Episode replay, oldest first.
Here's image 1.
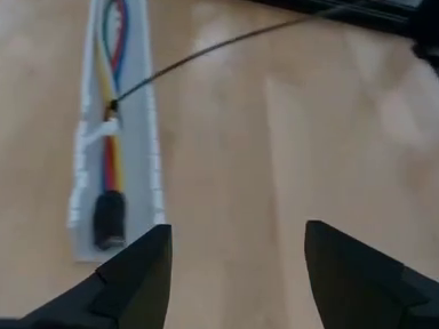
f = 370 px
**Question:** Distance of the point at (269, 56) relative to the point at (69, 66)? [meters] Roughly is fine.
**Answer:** 0.23 m

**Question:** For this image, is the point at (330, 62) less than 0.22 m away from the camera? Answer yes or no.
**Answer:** no

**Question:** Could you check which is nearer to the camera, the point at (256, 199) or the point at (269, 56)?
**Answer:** the point at (256, 199)

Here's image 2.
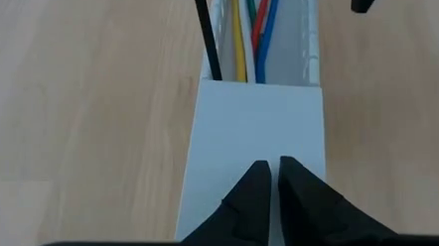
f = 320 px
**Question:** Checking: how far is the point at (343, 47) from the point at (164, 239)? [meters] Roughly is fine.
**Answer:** 0.15 m

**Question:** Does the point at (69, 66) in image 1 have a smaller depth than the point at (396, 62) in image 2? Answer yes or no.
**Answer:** no

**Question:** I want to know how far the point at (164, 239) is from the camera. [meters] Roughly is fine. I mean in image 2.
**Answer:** 0.15 m

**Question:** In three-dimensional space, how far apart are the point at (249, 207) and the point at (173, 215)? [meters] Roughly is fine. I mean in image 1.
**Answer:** 0.06 m

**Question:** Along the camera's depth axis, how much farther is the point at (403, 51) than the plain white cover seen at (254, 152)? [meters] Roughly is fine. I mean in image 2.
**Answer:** 0.07 m

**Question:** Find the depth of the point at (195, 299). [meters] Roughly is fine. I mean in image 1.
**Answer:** 0.23 m

